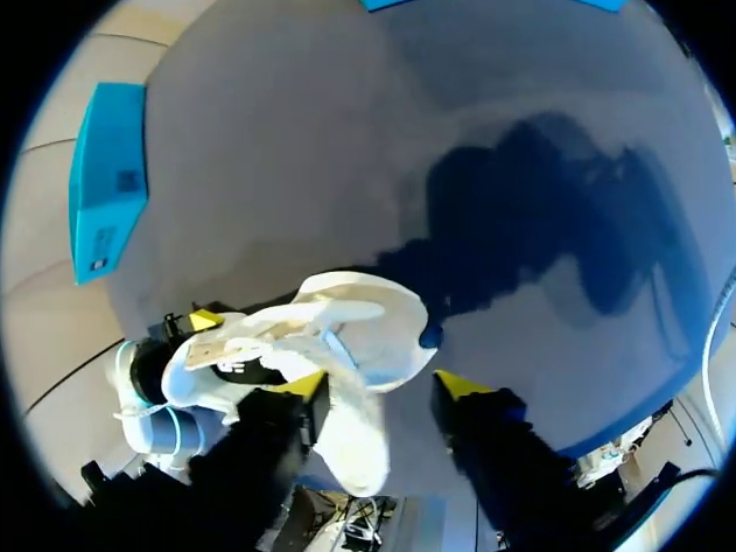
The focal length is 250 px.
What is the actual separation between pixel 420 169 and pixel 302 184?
0.330ft

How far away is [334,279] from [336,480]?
38.8 centimetres

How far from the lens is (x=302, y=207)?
20.5cm

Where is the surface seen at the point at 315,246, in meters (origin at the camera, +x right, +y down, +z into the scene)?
(-0.046, -0.026, 0.212)

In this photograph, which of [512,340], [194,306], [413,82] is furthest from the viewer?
[194,306]

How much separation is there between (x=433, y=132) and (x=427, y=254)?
0.098m

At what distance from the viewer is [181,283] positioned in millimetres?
285

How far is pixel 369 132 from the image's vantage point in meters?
0.173

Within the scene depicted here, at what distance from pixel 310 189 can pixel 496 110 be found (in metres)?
0.168

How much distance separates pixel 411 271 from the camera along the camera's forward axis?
7.71 inches

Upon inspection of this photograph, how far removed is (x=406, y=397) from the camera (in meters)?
0.232

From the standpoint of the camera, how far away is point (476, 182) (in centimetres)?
16.3

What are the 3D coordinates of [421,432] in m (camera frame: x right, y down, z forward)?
(0.061, 0.184, 0.242)

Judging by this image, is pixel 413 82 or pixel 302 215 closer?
pixel 413 82

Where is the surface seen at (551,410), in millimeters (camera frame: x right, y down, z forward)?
(209, 154, 192)

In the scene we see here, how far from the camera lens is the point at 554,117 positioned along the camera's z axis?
125 mm

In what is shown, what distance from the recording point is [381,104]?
0.534 feet

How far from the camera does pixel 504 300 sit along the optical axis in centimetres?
18.1

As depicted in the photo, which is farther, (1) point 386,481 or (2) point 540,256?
(1) point 386,481

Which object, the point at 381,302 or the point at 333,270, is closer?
the point at 381,302

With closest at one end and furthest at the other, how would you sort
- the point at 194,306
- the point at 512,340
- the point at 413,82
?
the point at 413,82
the point at 512,340
the point at 194,306

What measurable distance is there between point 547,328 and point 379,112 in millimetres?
236

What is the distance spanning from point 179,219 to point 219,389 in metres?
0.225
